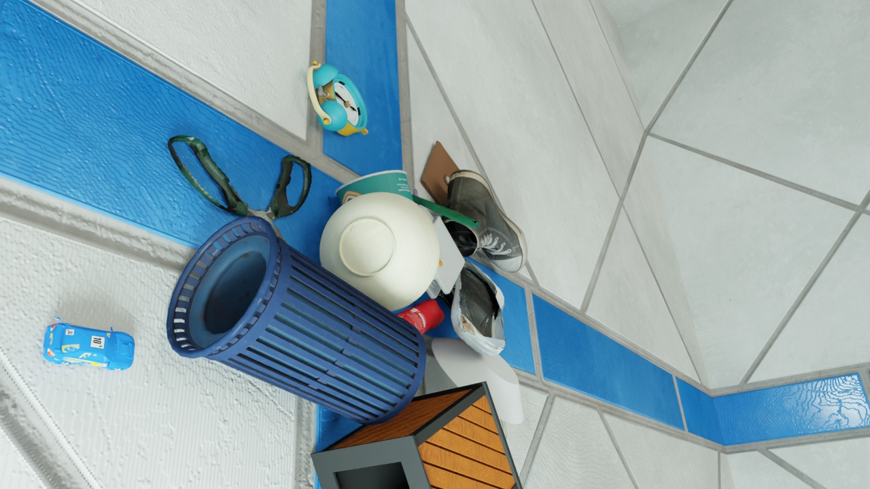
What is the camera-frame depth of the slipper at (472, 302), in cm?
96.5
